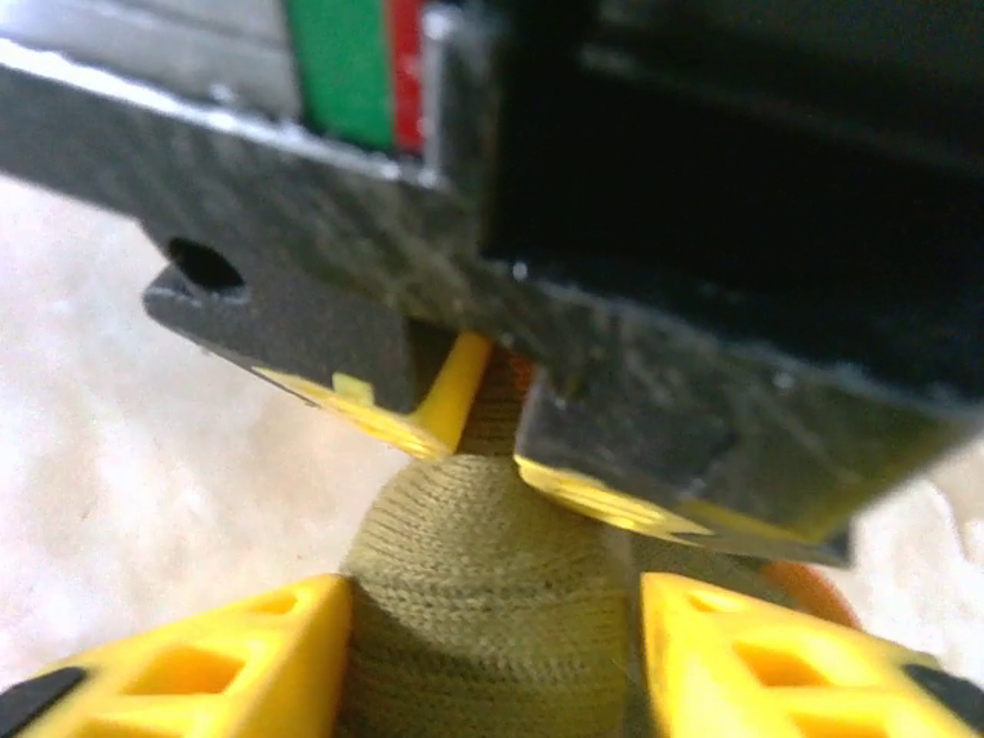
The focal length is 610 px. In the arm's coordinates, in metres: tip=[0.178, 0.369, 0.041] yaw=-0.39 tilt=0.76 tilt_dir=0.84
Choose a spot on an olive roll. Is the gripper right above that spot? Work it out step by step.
Olive roll: pixel (492, 569)
Where the gripper would land: (496, 604)
Gap right in the image ≈ -0.002 m
Gap up in the image ≈ 0.006 m
Image right, in the arm's axes = (cos(yaw), sin(yaw)) = (cos(-0.39), sin(-0.39)) = (0.925, -0.380)
Image up, in the arm's axes = (-sin(yaw), cos(yaw)) = (0.380, 0.925)
Move = gap right × image right + gap up × image up = -0.002 × (0.925, -0.380) + 0.006 × (0.380, 0.925) = (0.000, 0.006) m
New position = tip + move = (0.178, 0.369) + (0.000, 0.006) = (0.178, 0.375) m
Length of the move = √(0.000² + 0.006²) = 0.006 m
Lined up (within 0.02 m)? 0.006 < 0.02, so yes
